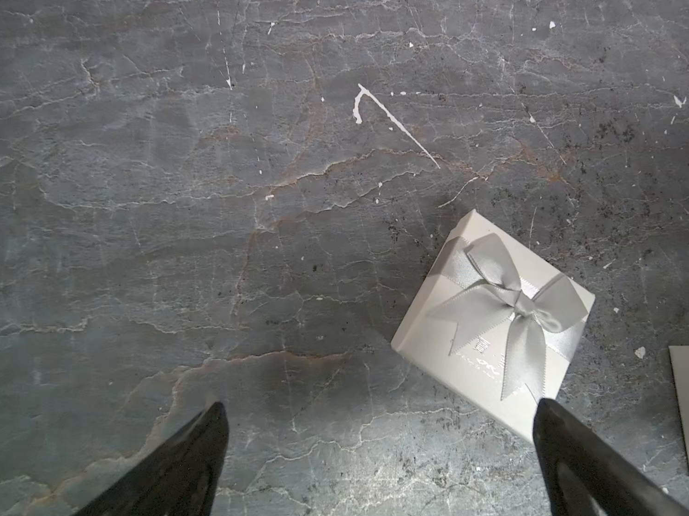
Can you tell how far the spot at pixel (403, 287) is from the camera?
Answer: About 17.3 cm
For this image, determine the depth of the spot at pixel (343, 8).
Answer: About 19.9 cm
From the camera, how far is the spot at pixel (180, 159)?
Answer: About 17.9 cm
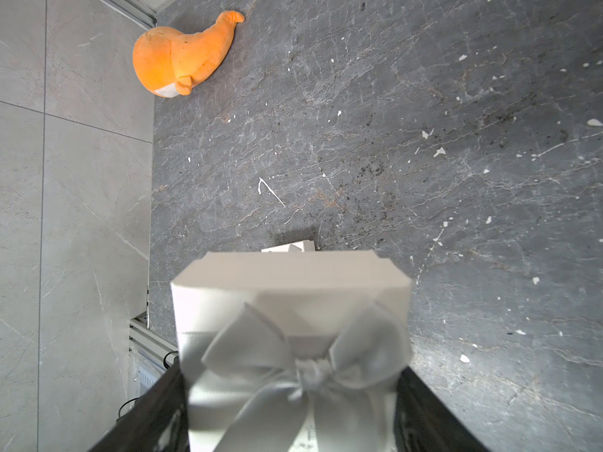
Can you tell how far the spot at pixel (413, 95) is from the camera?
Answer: About 29.2 cm
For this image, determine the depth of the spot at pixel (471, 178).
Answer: About 26.3 cm
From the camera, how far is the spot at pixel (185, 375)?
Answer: About 7.7 cm
